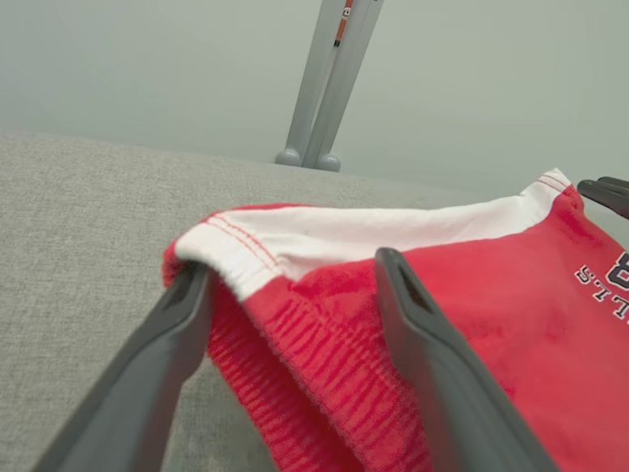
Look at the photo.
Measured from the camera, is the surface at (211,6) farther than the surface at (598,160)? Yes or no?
No.
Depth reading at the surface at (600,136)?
Approximately 0.740 metres.
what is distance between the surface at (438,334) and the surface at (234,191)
Approximately 0.200 metres.
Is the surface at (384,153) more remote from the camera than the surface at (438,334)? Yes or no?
Yes.
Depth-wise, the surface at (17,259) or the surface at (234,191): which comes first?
The surface at (17,259).
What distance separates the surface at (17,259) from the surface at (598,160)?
Approximately 0.922 metres.
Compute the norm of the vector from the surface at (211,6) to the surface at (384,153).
Approximately 0.342 metres.
